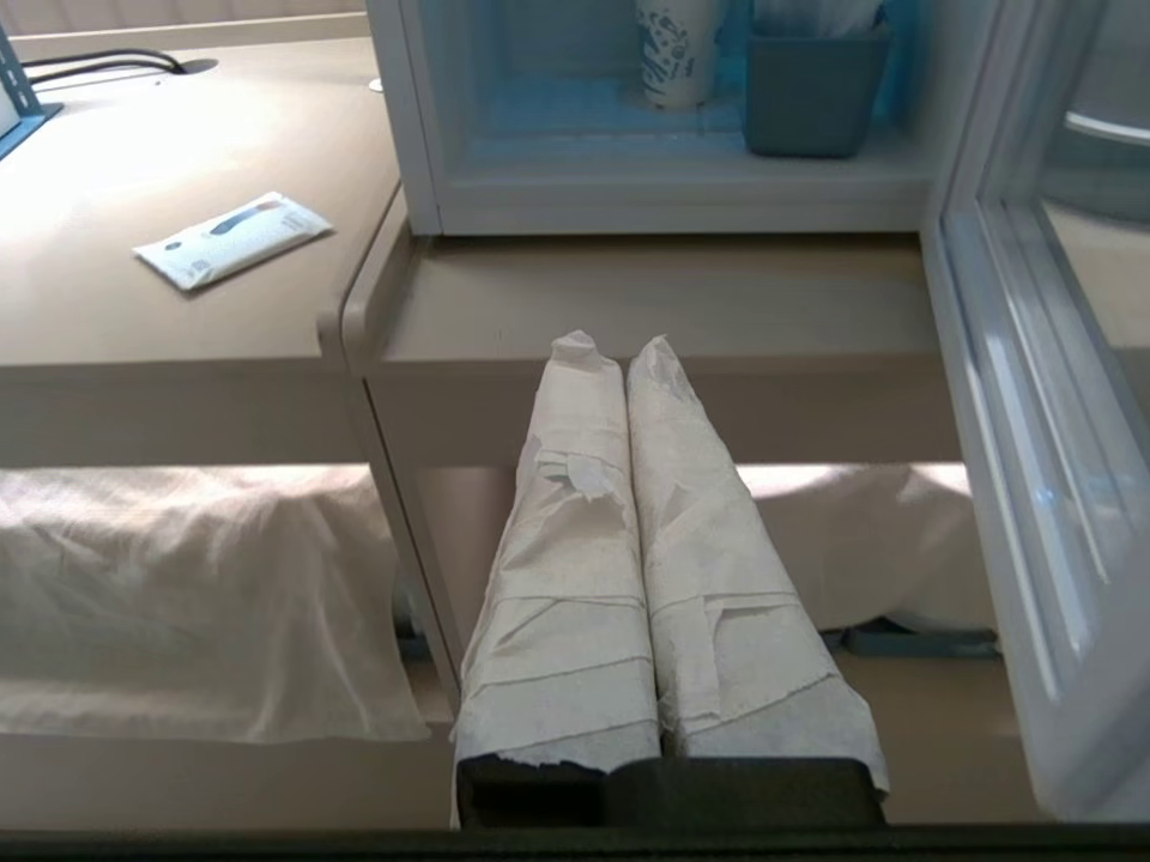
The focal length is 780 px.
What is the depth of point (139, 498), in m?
0.844
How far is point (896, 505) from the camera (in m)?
0.714
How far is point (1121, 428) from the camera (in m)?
0.287
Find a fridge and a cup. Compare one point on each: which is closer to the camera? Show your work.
Fridge: at (1085, 153), depth ≈ 36.4 cm
Cup: at (687, 49), depth ≈ 55.6 cm
Compare the depths: 36.4 < 55.6
Closer to the camera: fridge
